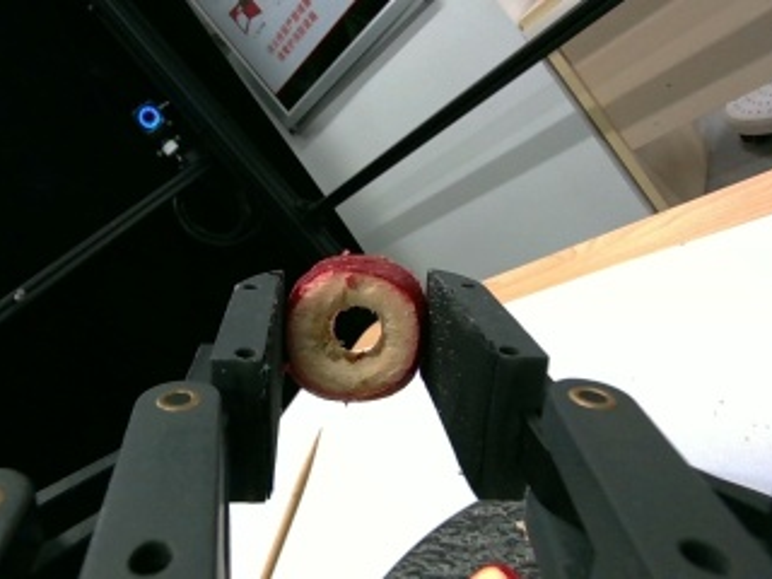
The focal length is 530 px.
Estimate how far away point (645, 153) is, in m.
1.353
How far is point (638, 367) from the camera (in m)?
0.272
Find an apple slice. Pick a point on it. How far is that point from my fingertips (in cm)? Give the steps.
Where the fingertips would meet: at (356, 319), depth ~ 11.2 cm
Apple slice: at (353, 283), depth ~ 10.5 cm
Ahead = object depth - fingertip depth = 10.5 - 11.2 = -0.7 cm
Right of the fingertips ~ -0.1 cm
Down from the fingertips ~ -0.8 cm
Straight-line distance = sqrt(ahead**2 + right**2 + down**2) = sqrt((-0.7)**2 + (-0.1)**2 + (-0.8)**2) = 1.1 cm
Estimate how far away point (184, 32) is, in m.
1.657
